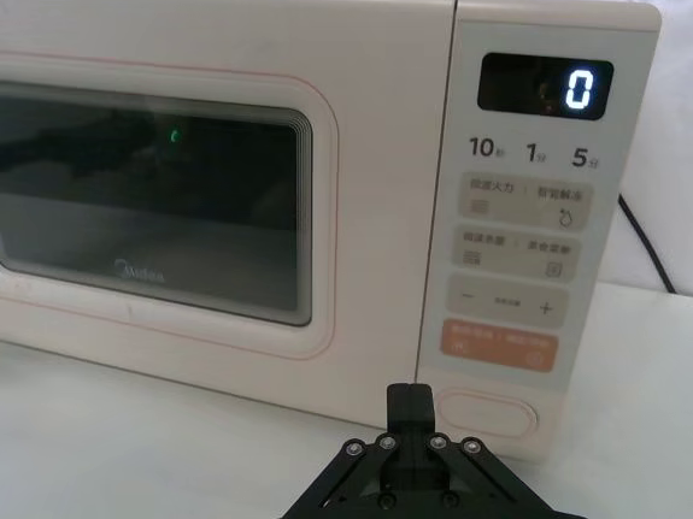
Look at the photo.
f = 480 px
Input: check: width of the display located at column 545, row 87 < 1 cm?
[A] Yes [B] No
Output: [B] No
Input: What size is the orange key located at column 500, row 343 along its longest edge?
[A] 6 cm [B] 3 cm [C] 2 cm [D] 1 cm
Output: [A] 6 cm
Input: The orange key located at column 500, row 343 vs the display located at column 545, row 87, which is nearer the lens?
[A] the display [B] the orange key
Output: [A] the display
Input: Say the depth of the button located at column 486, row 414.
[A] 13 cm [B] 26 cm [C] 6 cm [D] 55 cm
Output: [B] 26 cm
